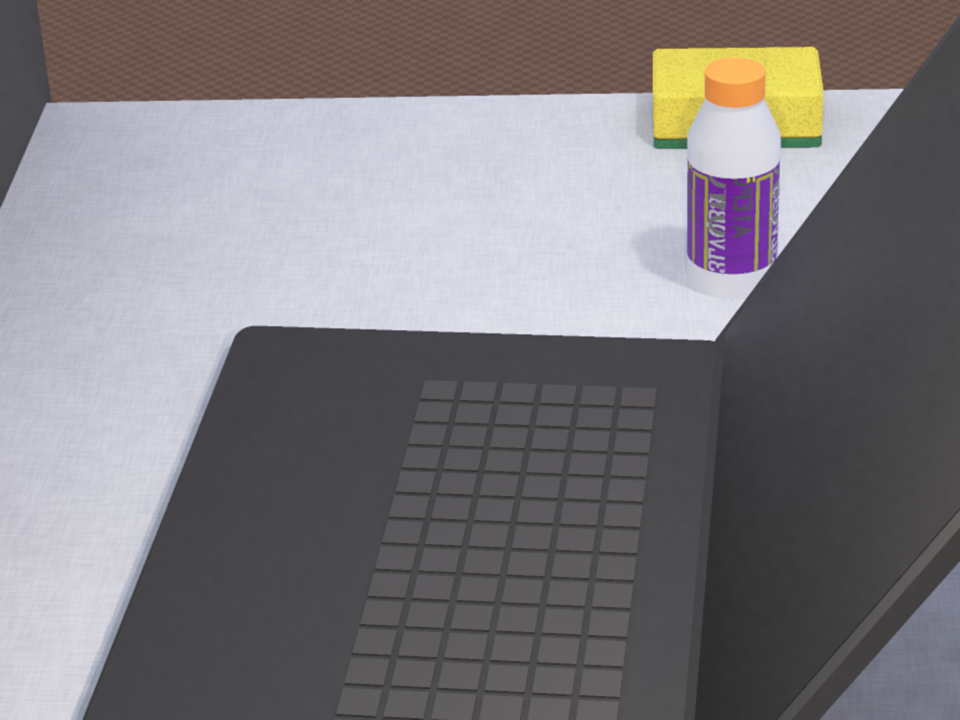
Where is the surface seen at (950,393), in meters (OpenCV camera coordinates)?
(0.167, 0.012, 0.869)

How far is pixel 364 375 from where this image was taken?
1181 millimetres

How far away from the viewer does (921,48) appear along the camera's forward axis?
361.0 centimetres

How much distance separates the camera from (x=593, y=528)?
106.9 cm

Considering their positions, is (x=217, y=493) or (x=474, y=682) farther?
(x=217, y=493)

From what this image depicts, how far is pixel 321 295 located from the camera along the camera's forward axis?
1.270 meters

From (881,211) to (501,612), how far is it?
237 millimetres

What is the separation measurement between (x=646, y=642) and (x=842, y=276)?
0.602 ft

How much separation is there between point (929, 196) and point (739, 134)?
0.710ft

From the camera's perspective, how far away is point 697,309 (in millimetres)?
1244

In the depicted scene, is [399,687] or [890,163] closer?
[399,687]

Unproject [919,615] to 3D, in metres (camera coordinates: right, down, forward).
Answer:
(0.184, 0.107, 1.028)

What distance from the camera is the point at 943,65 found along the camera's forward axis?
1.073 metres

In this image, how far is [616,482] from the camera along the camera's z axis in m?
1.096

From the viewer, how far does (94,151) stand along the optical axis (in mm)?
1419

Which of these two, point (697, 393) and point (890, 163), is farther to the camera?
point (697, 393)

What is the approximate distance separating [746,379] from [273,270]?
29.9 cm
